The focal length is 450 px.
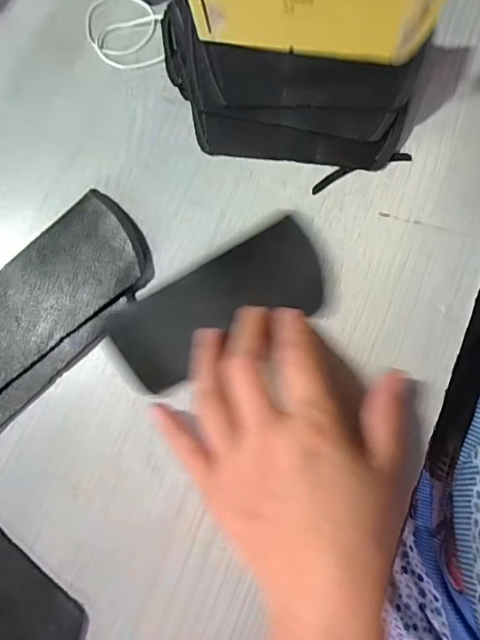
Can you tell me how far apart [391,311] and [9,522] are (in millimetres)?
263

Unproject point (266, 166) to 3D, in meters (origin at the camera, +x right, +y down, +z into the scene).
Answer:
(0.020, -0.105, 0.310)

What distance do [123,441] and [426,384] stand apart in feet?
0.617

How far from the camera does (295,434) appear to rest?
0.721 ft

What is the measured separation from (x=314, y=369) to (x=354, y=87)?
19.2cm

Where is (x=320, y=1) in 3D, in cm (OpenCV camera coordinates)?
(4.6, -17.6, 24.8)

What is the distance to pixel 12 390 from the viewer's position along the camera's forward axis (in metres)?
0.297

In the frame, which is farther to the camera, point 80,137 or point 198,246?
point 80,137

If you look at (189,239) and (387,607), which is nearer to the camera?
(189,239)

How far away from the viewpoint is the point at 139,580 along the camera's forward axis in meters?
0.269

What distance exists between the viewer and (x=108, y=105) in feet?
1.110

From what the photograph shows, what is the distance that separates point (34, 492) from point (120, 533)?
59mm

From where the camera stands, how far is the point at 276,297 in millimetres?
287

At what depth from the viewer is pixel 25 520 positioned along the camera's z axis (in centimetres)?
28.6

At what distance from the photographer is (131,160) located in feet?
1.073

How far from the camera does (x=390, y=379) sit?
9.79 inches

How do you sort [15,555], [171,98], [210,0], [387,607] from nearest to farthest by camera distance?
1. [210,0]
2. [15,555]
3. [171,98]
4. [387,607]

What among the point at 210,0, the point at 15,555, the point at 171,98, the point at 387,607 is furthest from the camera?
the point at 387,607

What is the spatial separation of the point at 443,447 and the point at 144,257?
10.40 inches

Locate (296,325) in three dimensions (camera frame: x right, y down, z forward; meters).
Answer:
(0.034, 0.003, 0.264)

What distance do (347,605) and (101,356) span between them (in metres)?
0.194

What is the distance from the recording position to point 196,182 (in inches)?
12.45
